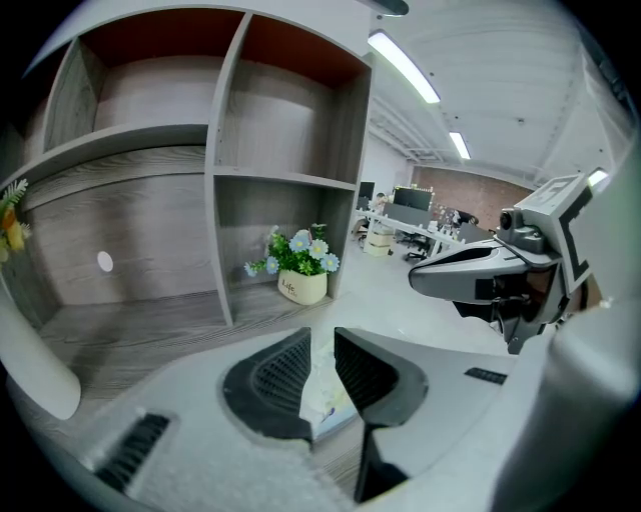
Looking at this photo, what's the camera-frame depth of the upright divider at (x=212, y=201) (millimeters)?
166 millimeters
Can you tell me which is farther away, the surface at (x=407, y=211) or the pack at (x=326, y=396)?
the surface at (x=407, y=211)
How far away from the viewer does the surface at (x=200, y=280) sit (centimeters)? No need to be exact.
31 centimeters
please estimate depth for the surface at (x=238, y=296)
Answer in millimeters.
337 millimeters
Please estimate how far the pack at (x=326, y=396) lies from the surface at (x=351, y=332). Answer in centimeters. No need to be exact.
18 centimeters
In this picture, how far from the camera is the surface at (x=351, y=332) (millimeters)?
96 millimeters
